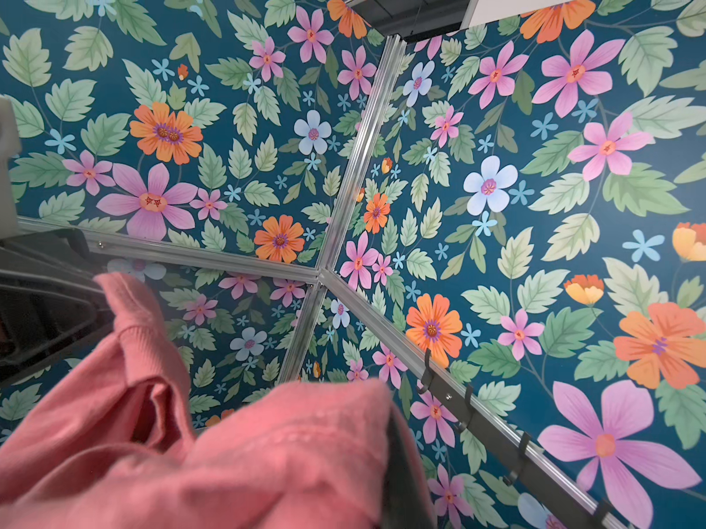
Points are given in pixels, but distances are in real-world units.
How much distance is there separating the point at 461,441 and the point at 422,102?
22.71 inches

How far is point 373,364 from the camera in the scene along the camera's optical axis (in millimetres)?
614

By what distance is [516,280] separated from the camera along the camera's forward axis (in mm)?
405

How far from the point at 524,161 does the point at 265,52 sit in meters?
0.49

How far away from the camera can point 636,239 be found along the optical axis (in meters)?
0.31

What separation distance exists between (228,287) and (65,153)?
0.34 metres

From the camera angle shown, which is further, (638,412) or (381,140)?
(381,140)

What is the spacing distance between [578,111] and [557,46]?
0.10 m

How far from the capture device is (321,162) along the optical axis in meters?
0.69

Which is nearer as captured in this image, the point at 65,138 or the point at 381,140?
the point at 65,138

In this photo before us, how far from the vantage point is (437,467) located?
1.573 feet

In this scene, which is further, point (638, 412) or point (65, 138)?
point (65, 138)

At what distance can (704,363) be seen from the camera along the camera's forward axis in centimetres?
26.4

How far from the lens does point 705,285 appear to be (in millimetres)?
266

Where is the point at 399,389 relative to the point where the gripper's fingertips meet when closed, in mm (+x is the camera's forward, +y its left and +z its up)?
(460, -84, -170)

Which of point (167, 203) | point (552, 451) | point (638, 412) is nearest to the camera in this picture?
point (638, 412)

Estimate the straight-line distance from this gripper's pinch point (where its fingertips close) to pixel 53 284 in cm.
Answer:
15.7

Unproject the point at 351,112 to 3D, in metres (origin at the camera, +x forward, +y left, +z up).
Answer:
(0.684, 0.002, 0.334)

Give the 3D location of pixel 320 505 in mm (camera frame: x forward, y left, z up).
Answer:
(64, 7, -47)

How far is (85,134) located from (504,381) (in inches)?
28.22

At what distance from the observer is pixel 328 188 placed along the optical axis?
28.55 inches

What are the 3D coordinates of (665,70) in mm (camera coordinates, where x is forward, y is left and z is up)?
(299, -339, 198)

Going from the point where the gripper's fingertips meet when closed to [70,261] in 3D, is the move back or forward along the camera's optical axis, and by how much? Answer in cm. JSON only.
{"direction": "forward", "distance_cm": 6.7}

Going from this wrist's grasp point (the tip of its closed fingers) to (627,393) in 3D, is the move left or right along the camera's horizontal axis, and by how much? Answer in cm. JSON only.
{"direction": "right", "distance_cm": 28.8}

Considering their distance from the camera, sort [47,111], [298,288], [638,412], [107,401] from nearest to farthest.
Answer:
1. [107,401]
2. [638,412]
3. [47,111]
4. [298,288]

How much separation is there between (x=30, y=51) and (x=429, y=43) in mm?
641

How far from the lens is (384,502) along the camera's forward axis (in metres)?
0.07
